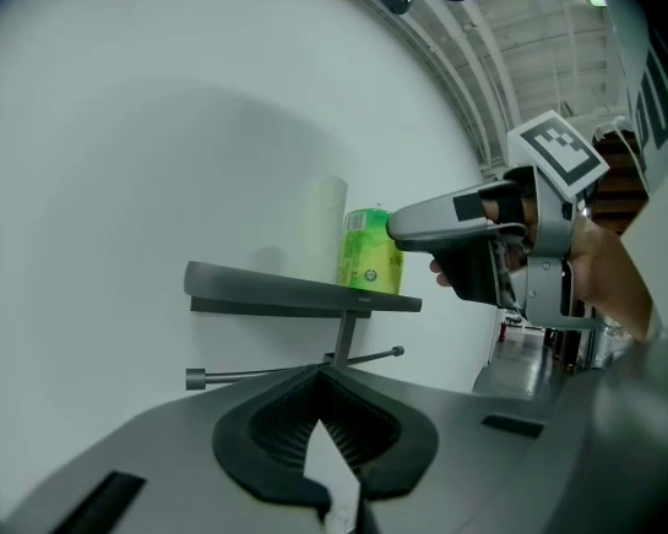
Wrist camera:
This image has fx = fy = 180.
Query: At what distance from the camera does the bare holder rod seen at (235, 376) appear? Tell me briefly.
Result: Roughly 4.6 in from the viewpoint.
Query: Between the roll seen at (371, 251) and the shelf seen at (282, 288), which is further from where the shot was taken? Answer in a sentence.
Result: That would be the roll.
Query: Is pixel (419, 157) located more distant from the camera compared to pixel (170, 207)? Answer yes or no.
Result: yes
